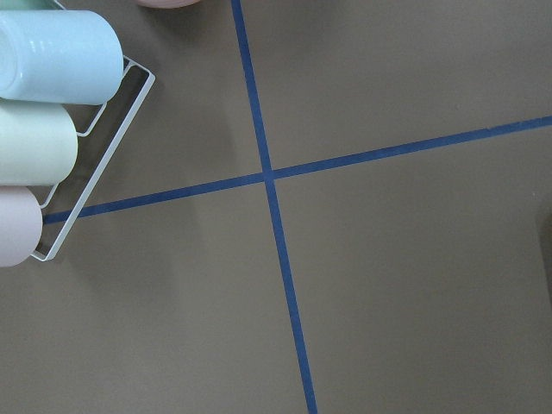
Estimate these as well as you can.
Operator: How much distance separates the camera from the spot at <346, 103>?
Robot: Estimated at 42.3 centimetres.
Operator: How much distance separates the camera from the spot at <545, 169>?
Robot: Estimated at 41.7 centimetres.
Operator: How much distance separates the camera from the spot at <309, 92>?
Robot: Estimated at 42.4 centimetres.
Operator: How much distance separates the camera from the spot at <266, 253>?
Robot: Estimated at 42.8 centimetres.
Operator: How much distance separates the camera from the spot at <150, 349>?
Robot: Estimated at 43.3 centimetres.
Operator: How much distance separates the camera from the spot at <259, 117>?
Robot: Estimated at 42.6 centimetres.
